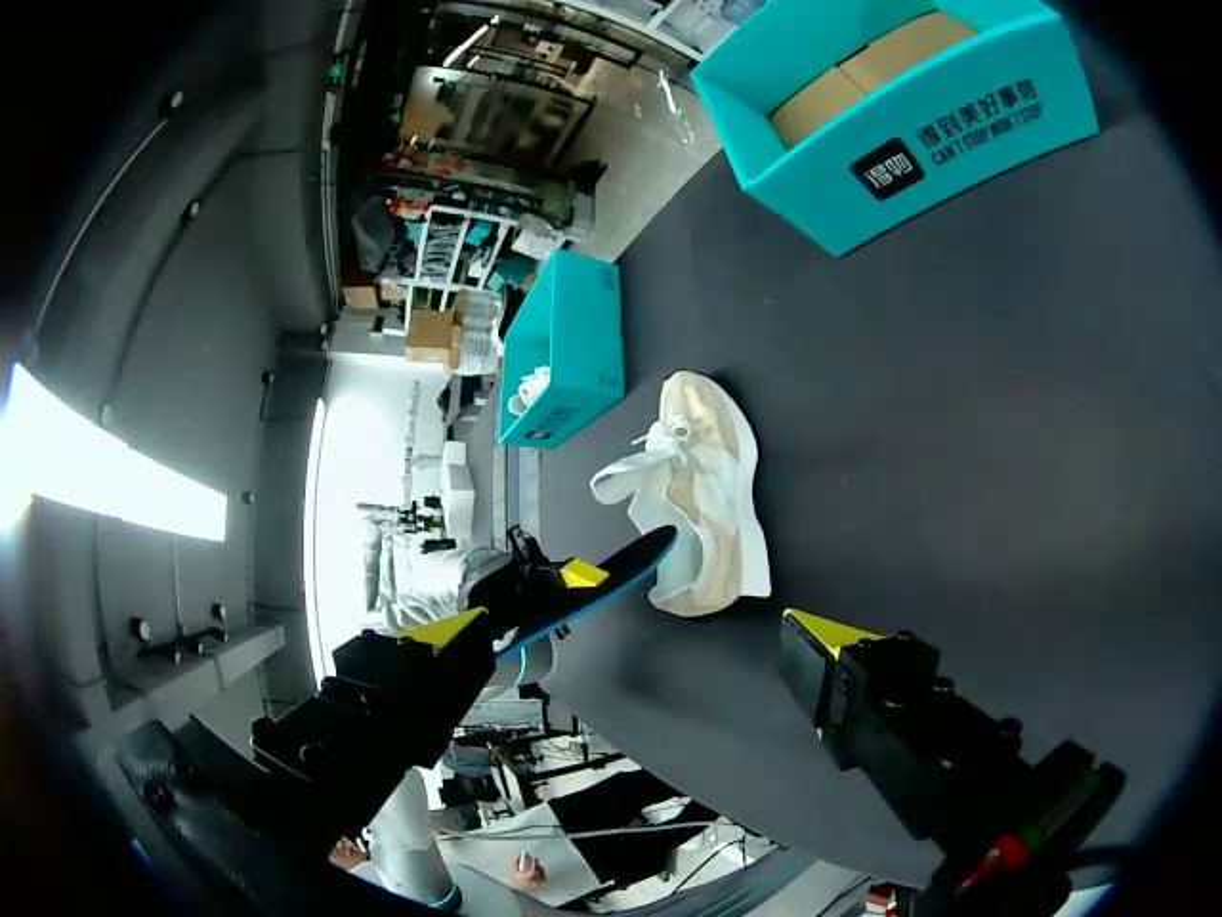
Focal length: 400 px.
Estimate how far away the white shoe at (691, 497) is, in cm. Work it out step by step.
Physical size ≈ 20.5 cm
Edge pixels: (653, 425), (744, 595)
Apparent size = √((744 − 653)² + (595 − 425)²) = 193 px
Distance from the camera = focal length × physical size ÷ apparent size = 400 × 20.5 ÷ 193 = 42.5 cm
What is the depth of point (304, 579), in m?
3.372
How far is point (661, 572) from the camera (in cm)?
41.0
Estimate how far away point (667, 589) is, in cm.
38.7
